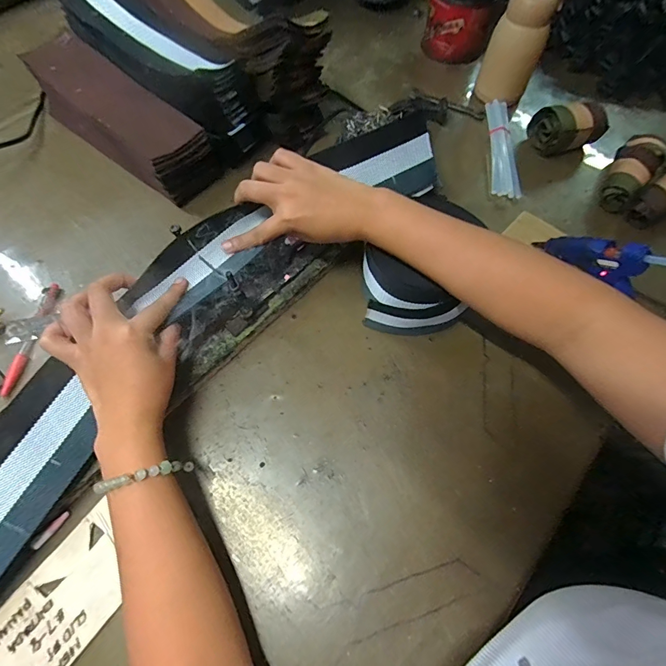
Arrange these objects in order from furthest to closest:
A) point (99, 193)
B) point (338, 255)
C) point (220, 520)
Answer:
point (99, 193)
point (338, 255)
point (220, 520)

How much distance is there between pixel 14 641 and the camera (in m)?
0.306

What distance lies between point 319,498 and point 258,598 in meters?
0.092

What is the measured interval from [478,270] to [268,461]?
261mm

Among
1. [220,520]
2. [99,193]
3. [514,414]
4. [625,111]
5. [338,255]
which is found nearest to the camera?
[220,520]

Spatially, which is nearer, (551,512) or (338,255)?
(551,512)

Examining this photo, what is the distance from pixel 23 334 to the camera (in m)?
0.368

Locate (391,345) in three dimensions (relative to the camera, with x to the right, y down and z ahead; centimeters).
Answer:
(6.5, 1.4, 42.4)

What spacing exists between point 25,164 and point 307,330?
1.538 feet

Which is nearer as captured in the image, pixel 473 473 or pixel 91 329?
pixel 91 329

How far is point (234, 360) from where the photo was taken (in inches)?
16.35

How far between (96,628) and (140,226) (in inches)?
16.45

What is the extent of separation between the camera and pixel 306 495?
1.179 ft

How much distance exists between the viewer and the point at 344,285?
451 millimetres

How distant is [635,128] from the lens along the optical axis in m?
0.580

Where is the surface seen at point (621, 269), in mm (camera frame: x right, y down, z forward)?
(289, -64, 385)

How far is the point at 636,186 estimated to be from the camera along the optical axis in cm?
48.0

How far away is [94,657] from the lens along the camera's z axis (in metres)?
0.305

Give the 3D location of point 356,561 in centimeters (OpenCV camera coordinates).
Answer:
(2.0, 20.1, 33.7)

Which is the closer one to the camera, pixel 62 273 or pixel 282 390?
pixel 282 390

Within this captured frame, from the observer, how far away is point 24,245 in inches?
18.81

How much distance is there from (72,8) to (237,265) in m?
0.470

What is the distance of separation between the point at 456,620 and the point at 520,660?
81 millimetres
